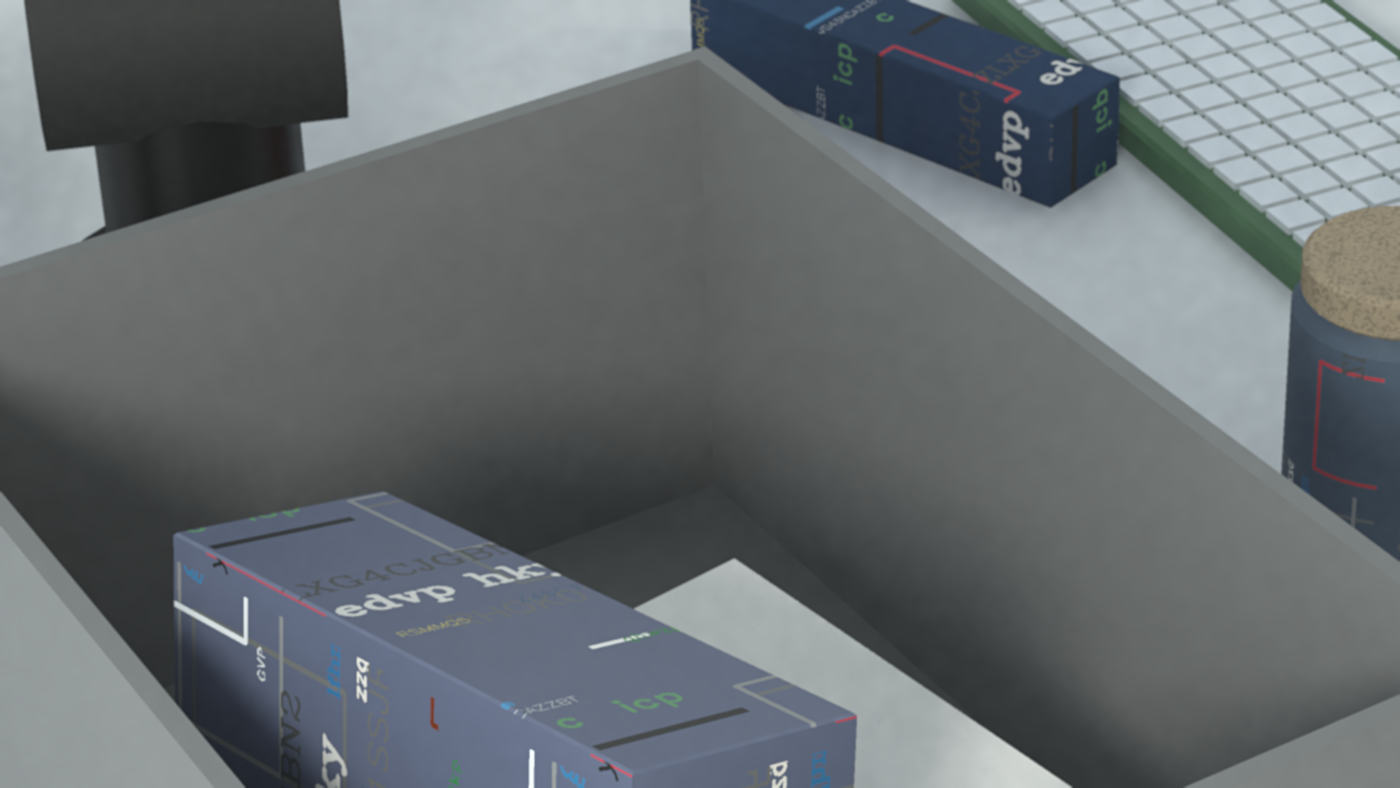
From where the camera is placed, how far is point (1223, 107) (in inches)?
60.60

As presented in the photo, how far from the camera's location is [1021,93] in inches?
59.26

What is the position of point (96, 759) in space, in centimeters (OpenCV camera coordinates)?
(-16.1, 9.8, 103.9)

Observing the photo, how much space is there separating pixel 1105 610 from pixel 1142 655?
19 millimetres

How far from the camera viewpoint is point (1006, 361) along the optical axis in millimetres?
1148

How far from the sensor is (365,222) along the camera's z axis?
4.008ft

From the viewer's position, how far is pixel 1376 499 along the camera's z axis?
124.2cm

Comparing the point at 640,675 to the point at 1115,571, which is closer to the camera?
the point at 640,675

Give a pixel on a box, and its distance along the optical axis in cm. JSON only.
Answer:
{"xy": [926, 87], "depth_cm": 152.7}

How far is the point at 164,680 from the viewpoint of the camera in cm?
126.3

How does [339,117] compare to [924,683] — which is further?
[339,117]

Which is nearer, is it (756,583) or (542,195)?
(756,583)

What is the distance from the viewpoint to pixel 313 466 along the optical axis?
1.25 meters

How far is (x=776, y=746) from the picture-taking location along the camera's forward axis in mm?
922

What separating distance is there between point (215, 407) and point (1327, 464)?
354 mm

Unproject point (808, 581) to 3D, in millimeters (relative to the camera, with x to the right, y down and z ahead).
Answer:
(36, 63, 1303)

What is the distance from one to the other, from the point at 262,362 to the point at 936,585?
22.4cm

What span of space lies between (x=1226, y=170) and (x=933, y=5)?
20.7 centimetres
